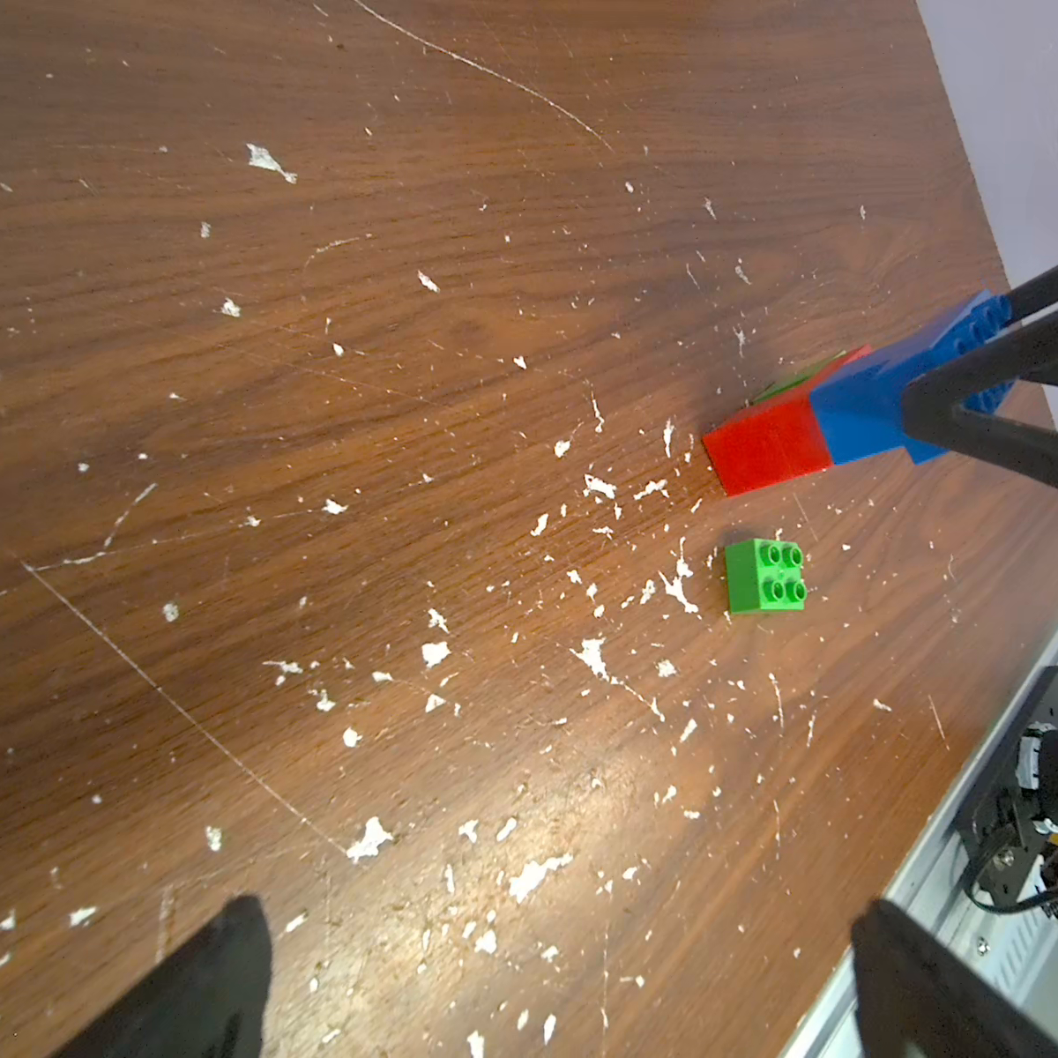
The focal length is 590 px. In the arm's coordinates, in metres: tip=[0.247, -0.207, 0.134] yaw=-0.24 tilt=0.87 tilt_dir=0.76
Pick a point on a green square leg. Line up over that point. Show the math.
Green square leg: pixel (762, 563)
Where the gripper would land: (360, 795)
Offset right in the picture ~ 0.177 m
Offset up in the picture ~ 0.086 m
Picture right, in the arm's axes = (cos(yaw), sin(yaw)) = (cos(-0.24), sin(-0.24)) = (0.971, -0.238)
Picture up, in the arm's axes = (-sin(yaw), cos(yaw)) = (0.238, 0.971)
Move = offset right * picture right + offset up * picture up = 0.177 * (0.971, -0.238) + 0.086 * (0.238, 0.971) = (0.192, 0.041) m
New position = tip + move = (0.247, -0.207) + (0.192, 0.041) = (0.439, -0.166) m
Length of the move = sqrt(0.192**2 + 0.041**2) = 0.196 m
Already lined up (within 0.02 m)? 0.196 >= 0.02, so no
